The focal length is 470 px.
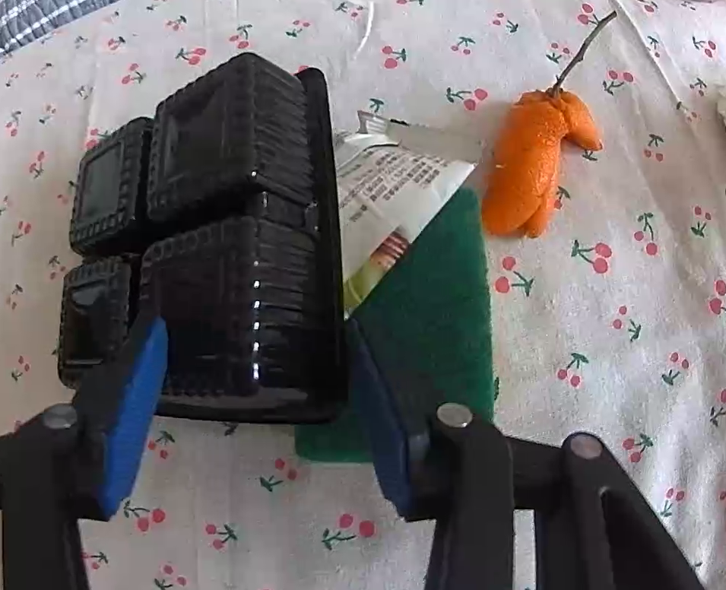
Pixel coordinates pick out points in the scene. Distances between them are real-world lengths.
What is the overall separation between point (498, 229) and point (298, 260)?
0.284 ft

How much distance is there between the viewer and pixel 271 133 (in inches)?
4.45

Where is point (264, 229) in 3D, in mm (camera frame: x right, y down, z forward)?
(-23, -15, 106)

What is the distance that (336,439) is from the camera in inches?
5.28

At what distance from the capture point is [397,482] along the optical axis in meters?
0.079

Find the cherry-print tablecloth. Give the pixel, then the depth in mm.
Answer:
(616, 379), 157 mm

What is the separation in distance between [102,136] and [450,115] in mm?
173

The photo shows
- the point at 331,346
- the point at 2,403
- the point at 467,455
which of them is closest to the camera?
the point at 467,455

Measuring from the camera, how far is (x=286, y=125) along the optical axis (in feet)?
0.388

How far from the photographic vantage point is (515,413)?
0.521 feet

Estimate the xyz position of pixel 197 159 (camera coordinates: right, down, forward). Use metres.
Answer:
(-0.043, -0.035, 0.114)

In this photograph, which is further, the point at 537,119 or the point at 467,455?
the point at 537,119

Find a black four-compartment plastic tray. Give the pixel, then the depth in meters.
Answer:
(207, 235), 0.108 meters

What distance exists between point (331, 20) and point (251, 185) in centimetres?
15.0

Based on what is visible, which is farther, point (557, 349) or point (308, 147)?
point (557, 349)

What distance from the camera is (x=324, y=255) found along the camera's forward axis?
0.117m

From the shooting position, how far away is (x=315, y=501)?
15.7 centimetres

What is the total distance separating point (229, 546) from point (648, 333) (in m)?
0.175

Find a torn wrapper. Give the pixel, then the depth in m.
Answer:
(388, 189), 0.143 m

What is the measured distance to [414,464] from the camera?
0.078m

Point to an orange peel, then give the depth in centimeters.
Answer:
(537, 166), 15.8 centimeters
